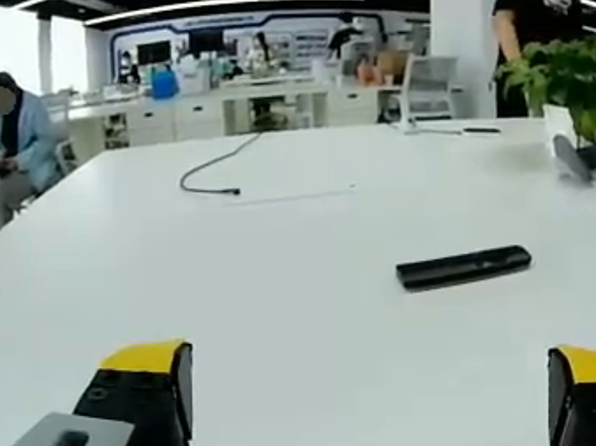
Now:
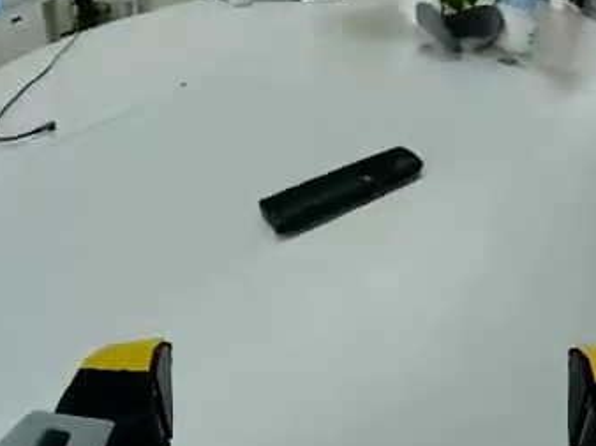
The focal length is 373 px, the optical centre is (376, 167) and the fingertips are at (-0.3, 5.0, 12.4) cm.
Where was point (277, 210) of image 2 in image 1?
[409, 274]
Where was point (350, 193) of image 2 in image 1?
[469, 271]
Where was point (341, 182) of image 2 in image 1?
[464, 262]
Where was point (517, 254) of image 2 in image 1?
[594, 331]
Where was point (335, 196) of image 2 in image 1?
[457, 272]
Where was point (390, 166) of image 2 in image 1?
[505, 258]
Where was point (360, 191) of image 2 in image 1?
[478, 270]
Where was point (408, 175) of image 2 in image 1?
[518, 265]
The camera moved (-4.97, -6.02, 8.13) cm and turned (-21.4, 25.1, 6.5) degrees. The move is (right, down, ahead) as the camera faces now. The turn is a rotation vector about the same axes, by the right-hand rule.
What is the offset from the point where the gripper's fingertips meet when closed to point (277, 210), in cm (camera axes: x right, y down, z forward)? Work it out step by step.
Match in image 1: (409, 274)
Lens distortion: small
Corrected for the turn = (409, 274) rotated by (21.4, -25.1, -6.5) degrees = (244, 137)
Parallax in y = 137 - 210 = -73 px
Pixels from centre = 137 - 167 = -30 px
Depth = (focal length * move down - pixels from centre * move ahead) / parallax = (373 * (-6.02) - (-30) * 8.13) / (-73) = (-2245.46 - (-243.9)) / (-73) = -2001.56 / (-73) = 27.4 cm
Right of the camera: about -7.5 cm
Down from the camera: about 3.3 cm
From the fingertips = (right, down, depth) - fingertips = (-7.5, 3.3, 27.4) - (-0.3, 5.0, 12.4) = (-7.2, -1.7, 15.0) cm
Between the fingers? no
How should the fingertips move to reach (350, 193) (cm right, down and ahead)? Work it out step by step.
Match in image 1: (469, 271)
Lens distortion: too large to triangulate
Estimated depth: about 30.8 cm
Right of the camera = (x - centre x) * depth / focal length = (350 - 376) * 30.8 / 373 = -2.1 cm
Down from the camera = (y - centre y) * depth / focal length = (193 - 167) * 30.8 / 373 = 2.1 cm
From the fingertips = (right, down, depth) - fingertips = (-2.1, 2.1, 30.8) - (-0.3, 5.0, 12.4) = (-1.8, -2.9, 18.4) cm
Between the fingers? no
